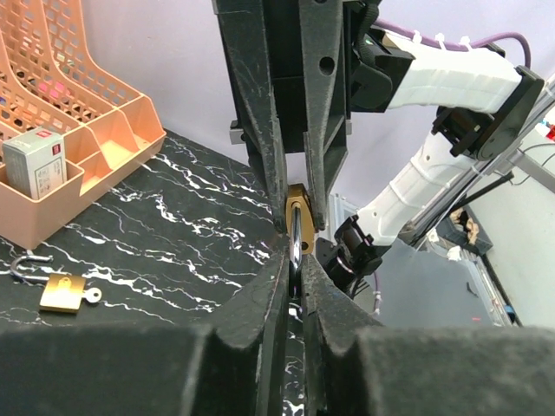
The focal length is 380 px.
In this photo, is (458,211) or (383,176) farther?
(458,211)

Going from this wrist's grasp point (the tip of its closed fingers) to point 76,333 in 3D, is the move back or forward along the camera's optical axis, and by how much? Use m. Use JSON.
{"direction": "back", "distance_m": 0.115}

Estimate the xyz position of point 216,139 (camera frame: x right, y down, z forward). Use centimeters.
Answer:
(-13.5, -15.3, 84.6)

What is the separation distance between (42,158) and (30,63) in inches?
11.13

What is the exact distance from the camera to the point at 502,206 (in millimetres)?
2887

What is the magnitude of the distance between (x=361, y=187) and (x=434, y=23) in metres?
0.391

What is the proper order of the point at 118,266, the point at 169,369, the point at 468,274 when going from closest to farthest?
1. the point at 169,369
2. the point at 118,266
3. the point at 468,274

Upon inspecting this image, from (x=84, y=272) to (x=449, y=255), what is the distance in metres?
0.876

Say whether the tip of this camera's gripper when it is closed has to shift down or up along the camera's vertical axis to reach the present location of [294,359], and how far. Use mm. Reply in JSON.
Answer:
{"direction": "down", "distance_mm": 204}

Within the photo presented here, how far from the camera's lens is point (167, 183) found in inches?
27.25

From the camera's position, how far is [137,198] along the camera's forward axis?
63.4 cm

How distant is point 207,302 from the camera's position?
551 mm

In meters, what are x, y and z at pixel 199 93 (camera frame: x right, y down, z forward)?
(-0.161, -0.240, 0.794)

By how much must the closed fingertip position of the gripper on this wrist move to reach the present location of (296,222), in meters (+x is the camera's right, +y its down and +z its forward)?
(0.002, -0.012, 0.025)

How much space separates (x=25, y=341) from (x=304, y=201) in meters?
0.151

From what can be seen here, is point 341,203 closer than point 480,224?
Yes

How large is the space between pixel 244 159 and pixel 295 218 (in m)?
0.698

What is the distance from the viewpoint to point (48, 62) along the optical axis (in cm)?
61.3

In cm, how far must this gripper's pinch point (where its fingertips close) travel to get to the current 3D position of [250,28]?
11.6

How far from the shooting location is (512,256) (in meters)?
2.638

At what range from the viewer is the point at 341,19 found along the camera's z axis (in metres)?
0.182

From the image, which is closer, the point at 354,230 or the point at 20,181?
the point at 20,181

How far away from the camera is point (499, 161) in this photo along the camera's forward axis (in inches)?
31.53

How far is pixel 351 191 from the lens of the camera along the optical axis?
3.064ft

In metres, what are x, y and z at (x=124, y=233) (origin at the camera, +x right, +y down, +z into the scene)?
(-0.227, 0.038, 0.571)

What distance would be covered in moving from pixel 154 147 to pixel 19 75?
0.245 metres

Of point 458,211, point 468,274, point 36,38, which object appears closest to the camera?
point 36,38
